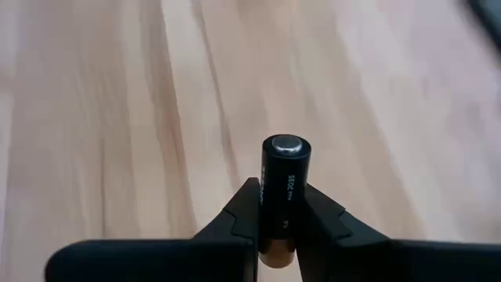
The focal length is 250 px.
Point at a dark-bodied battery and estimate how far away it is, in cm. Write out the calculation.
Pixel: (286, 148)
Endpoints: (282, 239), (287, 135)
Apparent size = √((287 − 282)² + (239 − 135)²) = 104 px
True size ≈ 3.5 cm
Depth = focal length × true size / apparent size = 250 × 3.5 / 104 = 8.4 cm
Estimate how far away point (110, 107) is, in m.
0.24
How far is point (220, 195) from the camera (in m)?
0.24
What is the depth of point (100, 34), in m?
0.27
